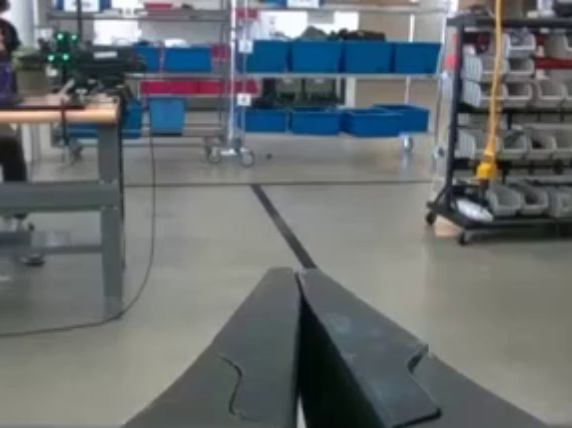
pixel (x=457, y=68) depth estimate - 3.560 m.
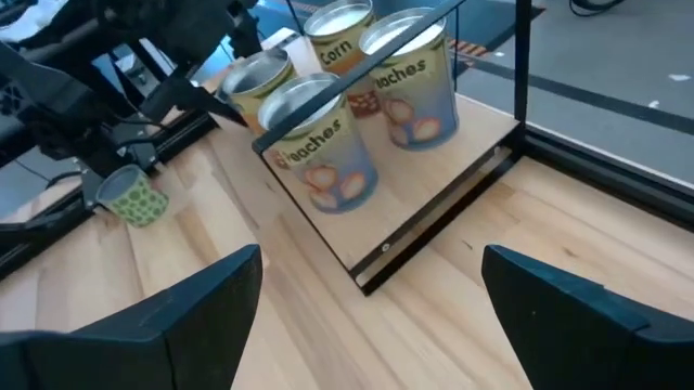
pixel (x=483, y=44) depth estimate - 1.891 m.
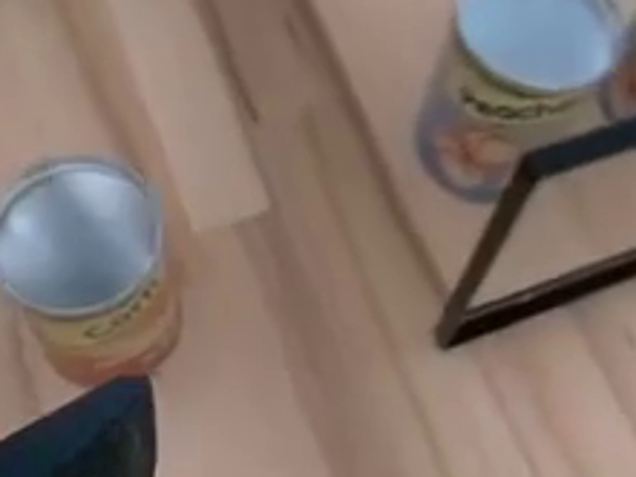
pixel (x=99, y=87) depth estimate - 0.505 m.
